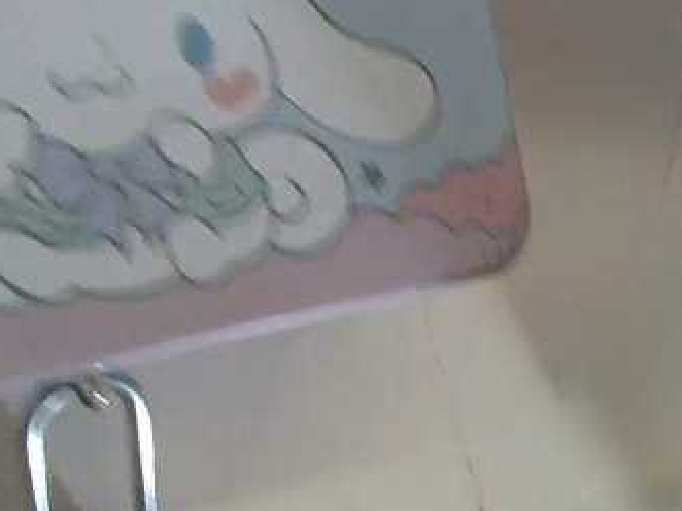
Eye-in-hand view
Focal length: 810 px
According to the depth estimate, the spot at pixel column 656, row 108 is 13 in from the camera.
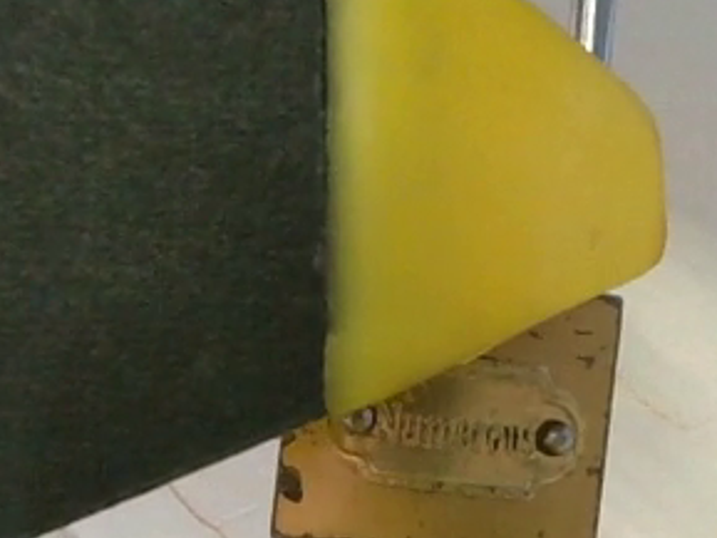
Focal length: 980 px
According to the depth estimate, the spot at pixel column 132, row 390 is 2 in from the camera.
